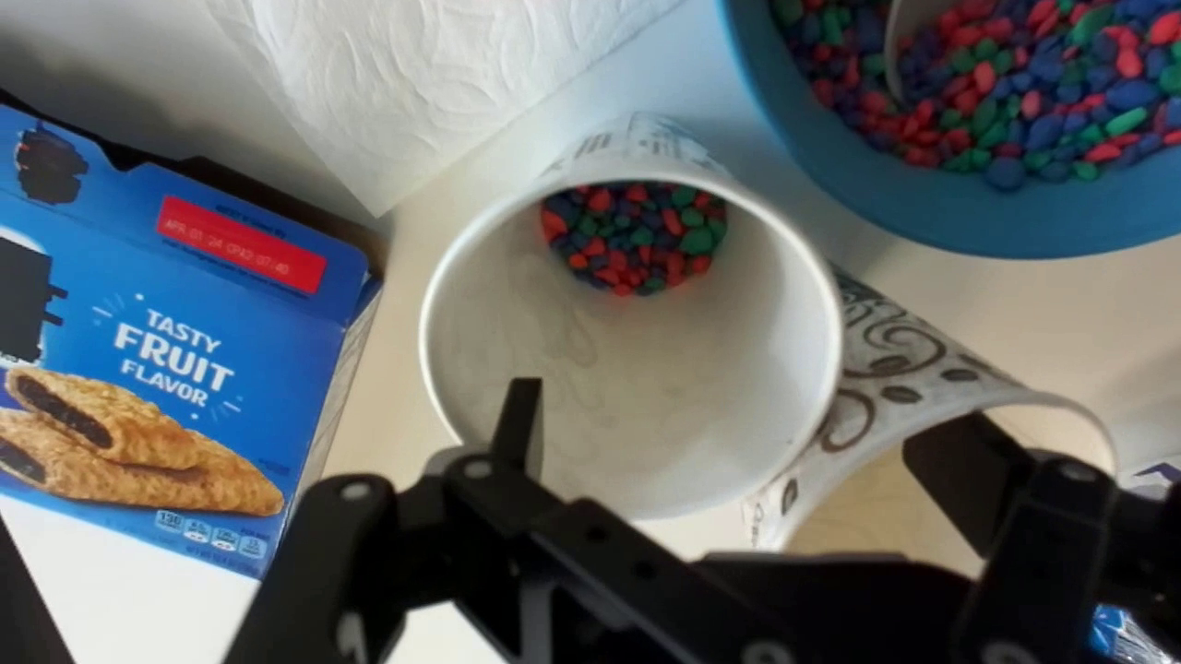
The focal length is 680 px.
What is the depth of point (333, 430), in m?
0.29
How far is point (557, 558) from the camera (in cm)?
8.7
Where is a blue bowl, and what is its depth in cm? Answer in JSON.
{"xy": [1076, 218], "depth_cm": 17.9}
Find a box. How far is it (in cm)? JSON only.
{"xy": [186, 305], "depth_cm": 22.4}
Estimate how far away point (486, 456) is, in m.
0.12
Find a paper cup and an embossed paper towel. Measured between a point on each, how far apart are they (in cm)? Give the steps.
Paper cup: at (690, 370), depth ≈ 20.1 cm
Embossed paper towel: at (399, 77), depth ≈ 22.3 cm
Gap in the image plane ≈ 13.3 cm
Depth gap = 22.3 − 20.1 = 2.2 cm
Total distance = √(gap in the image plane² + depth gap²) = √(13.3² + 2.2²) = 13.5 cm
